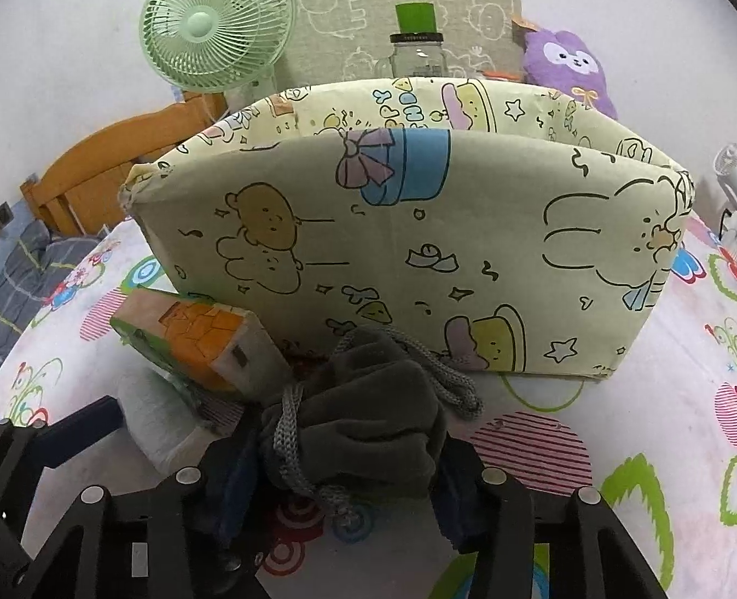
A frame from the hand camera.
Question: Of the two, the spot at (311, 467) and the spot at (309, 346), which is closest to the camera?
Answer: spot at (311, 467)

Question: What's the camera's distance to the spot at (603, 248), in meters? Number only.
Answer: 0.081

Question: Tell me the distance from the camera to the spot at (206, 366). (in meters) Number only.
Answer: 0.091

